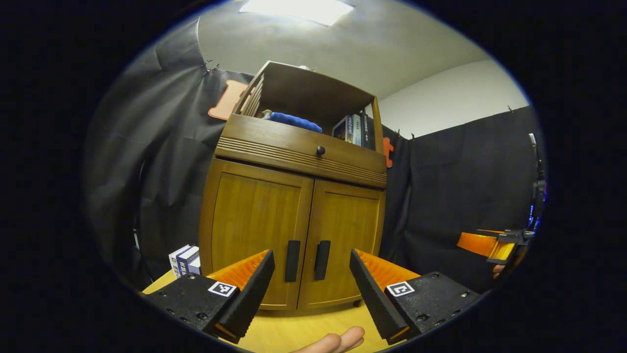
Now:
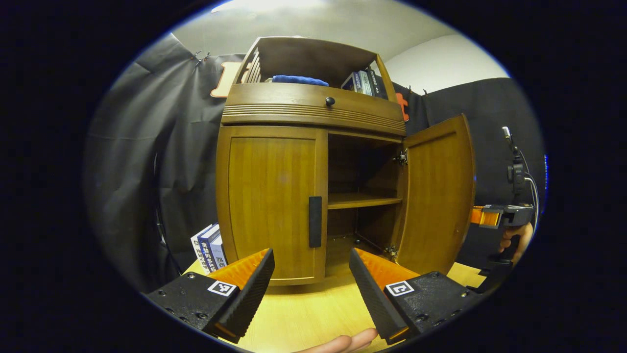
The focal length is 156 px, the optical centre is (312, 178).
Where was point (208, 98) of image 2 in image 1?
[205, 116]
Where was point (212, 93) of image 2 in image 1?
[210, 112]
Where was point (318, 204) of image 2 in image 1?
[296, 247]
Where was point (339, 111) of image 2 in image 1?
[327, 161]
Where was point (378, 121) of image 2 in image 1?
[362, 172]
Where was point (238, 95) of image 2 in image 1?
[235, 128]
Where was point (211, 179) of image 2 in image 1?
[193, 200]
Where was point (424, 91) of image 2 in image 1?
[412, 135]
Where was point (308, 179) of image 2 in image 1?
[289, 224]
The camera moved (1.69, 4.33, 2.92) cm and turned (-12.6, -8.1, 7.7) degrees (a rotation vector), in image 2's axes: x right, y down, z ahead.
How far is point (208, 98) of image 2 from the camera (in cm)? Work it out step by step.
In image 1: (205, 116)
Lens distortion: too large to triangulate
Estimated depth ≈ 58.9 cm
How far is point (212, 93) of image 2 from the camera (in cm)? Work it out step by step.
In image 1: (210, 112)
Lens distortion: too large to triangulate
Estimated depth ≈ 59.2 cm
